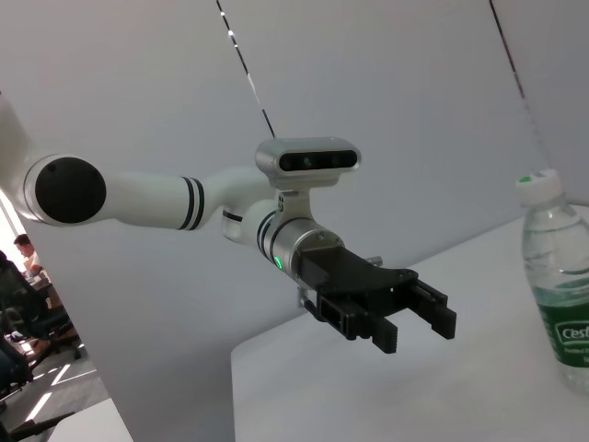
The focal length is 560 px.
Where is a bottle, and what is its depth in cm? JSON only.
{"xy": [558, 277], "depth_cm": 42.1}
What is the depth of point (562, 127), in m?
0.847
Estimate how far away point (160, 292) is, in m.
0.899
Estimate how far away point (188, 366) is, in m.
0.925
